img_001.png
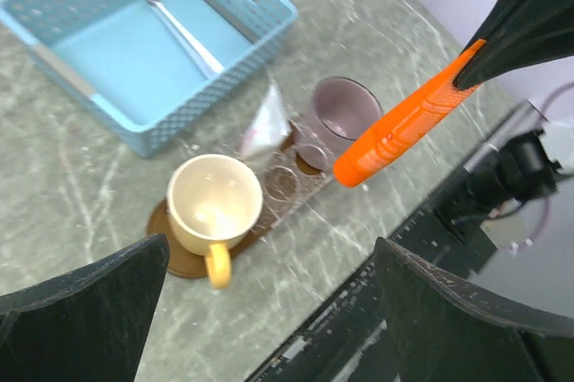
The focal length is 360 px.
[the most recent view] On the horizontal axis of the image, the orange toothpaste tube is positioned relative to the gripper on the right.
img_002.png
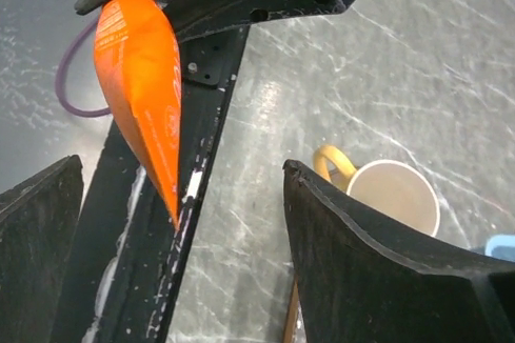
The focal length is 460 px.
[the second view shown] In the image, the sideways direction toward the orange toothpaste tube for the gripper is left.
